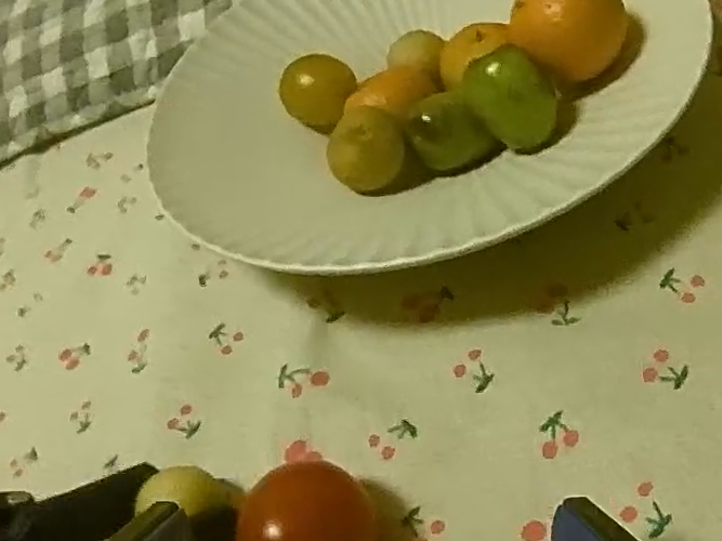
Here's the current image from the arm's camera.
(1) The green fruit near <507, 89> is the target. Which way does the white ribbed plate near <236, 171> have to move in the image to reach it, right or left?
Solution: Right
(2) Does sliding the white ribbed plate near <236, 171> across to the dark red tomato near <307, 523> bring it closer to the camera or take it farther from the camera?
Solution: Closer
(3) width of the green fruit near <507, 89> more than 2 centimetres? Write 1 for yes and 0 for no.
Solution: 1
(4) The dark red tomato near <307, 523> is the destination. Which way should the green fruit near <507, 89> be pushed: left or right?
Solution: Left
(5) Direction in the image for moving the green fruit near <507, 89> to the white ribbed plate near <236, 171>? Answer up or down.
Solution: Down
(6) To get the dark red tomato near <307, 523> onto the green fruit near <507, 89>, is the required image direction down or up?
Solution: Up
